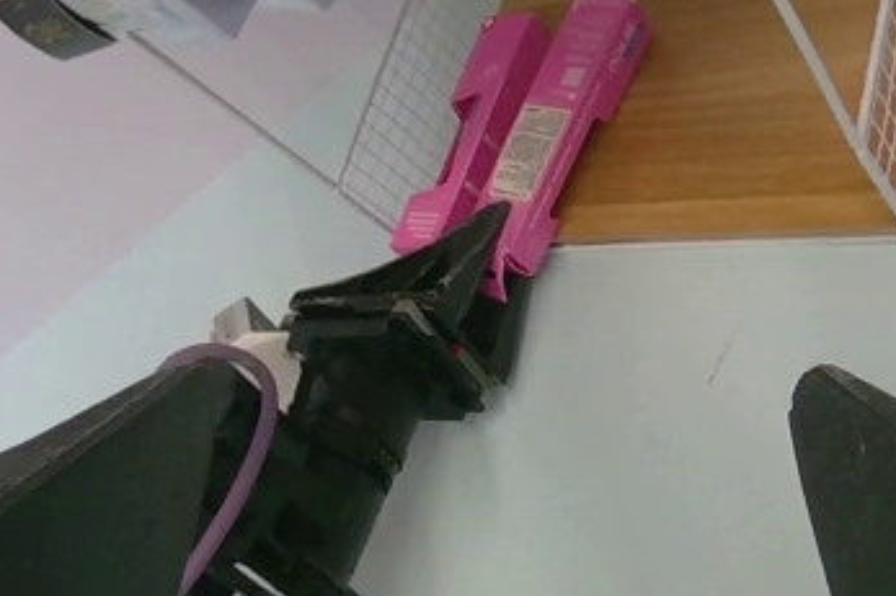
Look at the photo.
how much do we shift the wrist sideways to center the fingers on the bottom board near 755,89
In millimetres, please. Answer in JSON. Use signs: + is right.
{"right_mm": 125}
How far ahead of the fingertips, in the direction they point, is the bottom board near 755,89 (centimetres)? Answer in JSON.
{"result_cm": 30.7}
